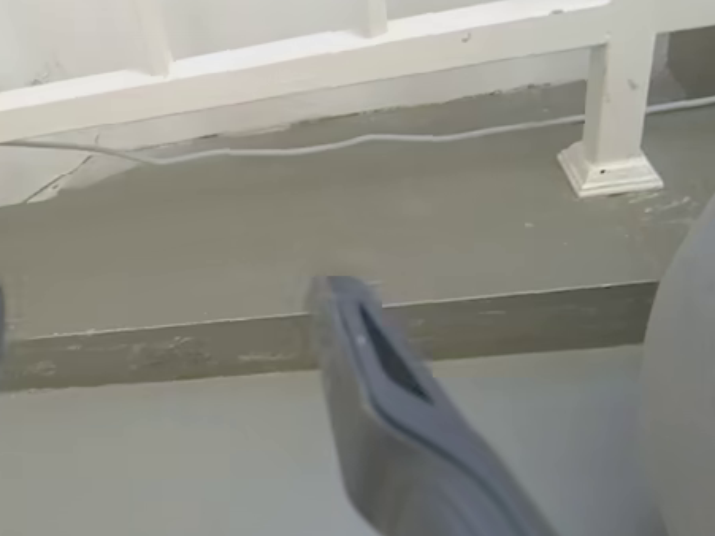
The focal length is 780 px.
**Question:** Check whether the distance from the camera to the point at (x=232, y=522) exceeds 30 centimeters.
**Answer:** yes

**Question:** What's the distance to the point at (x=113, y=290) from the camera position? (in centimeters)
**Answer:** 73.0 centimeters from the camera.

**Question:** Which is closer to where the photo was taken from, the point at (x=352, y=348) or the point at (x=392, y=105)?
**Answer:** The nearer one is the point at (x=352, y=348).

**Question:** i need the depth for the point at (x=222, y=264)
(in centimeters)
**Answer:** The camera is 74.4 centimeters from the point at (x=222, y=264).

**Question:** Of the point at (x=447, y=321) and the point at (x=698, y=359), which is a longer way from the camera?
**Answer:** It would be the point at (x=447, y=321).

